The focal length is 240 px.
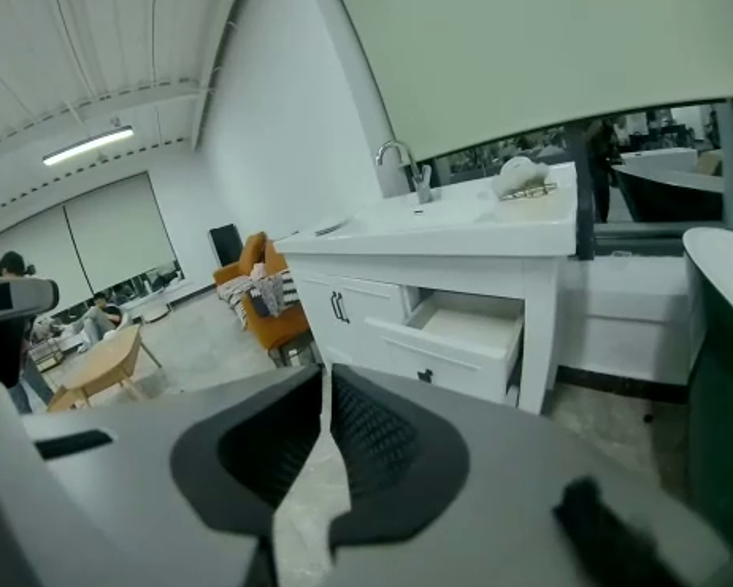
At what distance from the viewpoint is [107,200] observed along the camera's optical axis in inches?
103.80

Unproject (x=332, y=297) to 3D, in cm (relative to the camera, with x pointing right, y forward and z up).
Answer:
(-12.4, 87.9, -1.6)

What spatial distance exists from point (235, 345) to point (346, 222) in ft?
5.360

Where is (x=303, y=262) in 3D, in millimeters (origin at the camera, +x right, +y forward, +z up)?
(-255, 948, 123)

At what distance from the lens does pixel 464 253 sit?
41.0cm

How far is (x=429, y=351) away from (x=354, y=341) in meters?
0.534

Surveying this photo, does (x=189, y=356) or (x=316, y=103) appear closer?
(x=316, y=103)

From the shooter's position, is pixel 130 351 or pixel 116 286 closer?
pixel 130 351

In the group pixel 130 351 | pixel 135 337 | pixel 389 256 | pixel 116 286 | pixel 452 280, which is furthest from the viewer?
pixel 116 286

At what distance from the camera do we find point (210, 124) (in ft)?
8.141

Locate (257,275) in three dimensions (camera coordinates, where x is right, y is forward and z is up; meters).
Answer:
(-1.092, 2.255, 0.162)

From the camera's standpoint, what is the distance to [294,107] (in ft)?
3.931

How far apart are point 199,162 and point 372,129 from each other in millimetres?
4360

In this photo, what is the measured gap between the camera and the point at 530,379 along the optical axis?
47.6 cm

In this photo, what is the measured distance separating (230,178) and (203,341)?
7.150ft

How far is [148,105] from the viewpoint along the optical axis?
1.564 meters

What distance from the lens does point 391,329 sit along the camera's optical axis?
1.623 ft

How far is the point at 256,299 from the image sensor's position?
131.2cm

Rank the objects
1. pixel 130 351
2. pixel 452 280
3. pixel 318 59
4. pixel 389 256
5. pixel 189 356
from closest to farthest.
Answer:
pixel 452 280, pixel 389 256, pixel 318 59, pixel 130 351, pixel 189 356

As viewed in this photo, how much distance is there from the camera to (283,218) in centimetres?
201.5

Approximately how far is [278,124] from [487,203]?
62.26 inches

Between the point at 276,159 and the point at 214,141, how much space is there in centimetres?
210.2

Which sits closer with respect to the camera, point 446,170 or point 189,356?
point 446,170
